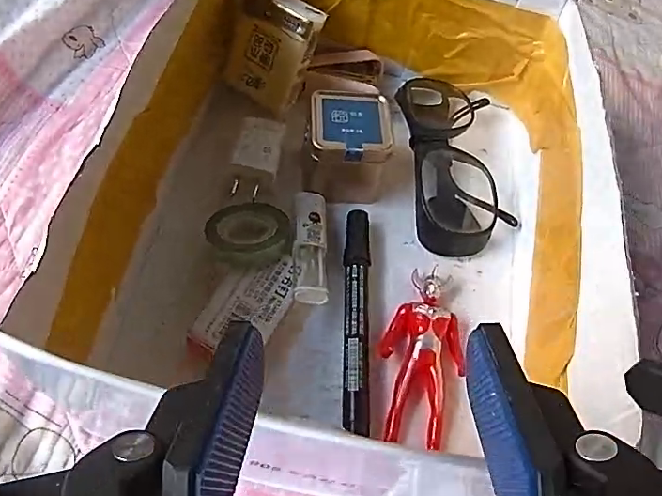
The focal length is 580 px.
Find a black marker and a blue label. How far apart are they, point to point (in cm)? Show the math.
Black marker: pixel (355, 247), depth: about 32.9 cm
Blue label: pixel (350, 120), depth: about 33.7 cm
Difference across the image: about 7.3 cm
Depth difference = 33.7 - 32.9 = 0.8 cm
Distance = sqrt(difference across the image^2 + depth difference^2) = sqrt(7.3^2 + 0.8^2) = 7.3 cm
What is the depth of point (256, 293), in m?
0.297
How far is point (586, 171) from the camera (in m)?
0.280
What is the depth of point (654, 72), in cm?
52.8
